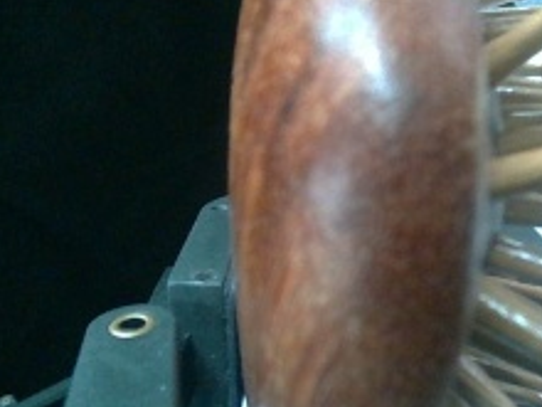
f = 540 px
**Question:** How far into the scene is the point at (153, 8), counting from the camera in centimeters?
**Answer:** 118 cm

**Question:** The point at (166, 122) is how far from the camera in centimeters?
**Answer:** 127 cm

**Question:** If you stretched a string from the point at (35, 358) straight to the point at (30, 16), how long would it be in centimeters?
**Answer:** 75 cm

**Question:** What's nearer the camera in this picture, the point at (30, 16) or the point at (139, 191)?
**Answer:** The point at (30, 16)

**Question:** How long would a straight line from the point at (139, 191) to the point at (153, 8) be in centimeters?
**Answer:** 41 cm

